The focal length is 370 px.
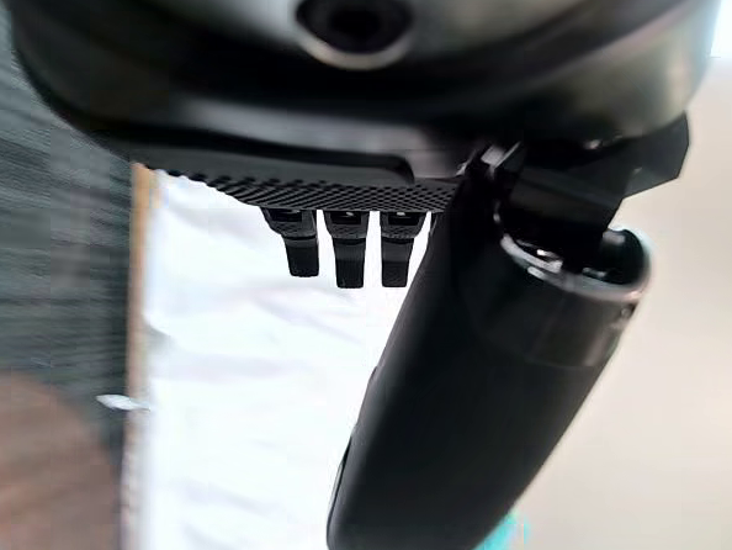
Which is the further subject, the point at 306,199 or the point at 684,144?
the point at 306,199

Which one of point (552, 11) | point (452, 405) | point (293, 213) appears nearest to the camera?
point (552, 11)

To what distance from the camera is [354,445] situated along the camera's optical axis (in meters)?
0.088

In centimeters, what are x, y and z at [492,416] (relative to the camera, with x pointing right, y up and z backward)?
(2.2, -2.5, -6.4)

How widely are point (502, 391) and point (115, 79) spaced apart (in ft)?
0.244

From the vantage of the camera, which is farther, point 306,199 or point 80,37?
point 306,199

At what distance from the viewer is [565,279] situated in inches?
2.15

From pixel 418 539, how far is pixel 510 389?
1.90 inches

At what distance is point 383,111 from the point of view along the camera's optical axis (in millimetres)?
54

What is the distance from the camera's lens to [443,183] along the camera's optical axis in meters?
0.076

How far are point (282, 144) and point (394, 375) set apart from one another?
4.7 centimetres

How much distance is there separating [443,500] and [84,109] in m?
0.093

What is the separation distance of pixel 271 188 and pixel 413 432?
2.27 inches

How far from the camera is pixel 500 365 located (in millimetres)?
60

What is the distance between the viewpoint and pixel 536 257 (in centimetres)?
6.0

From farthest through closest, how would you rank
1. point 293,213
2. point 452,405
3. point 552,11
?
1. point 293,213
2. point 452,405
3. point 552,11

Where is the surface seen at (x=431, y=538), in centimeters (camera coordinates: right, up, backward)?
(1.5, -6.0, -8.3)

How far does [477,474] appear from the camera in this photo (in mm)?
71

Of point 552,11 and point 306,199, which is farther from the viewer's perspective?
point 306,199

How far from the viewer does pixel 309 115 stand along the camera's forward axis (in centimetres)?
5.6

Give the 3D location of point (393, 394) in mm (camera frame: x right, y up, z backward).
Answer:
(6, -24, -75)

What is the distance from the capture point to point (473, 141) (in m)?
0.058
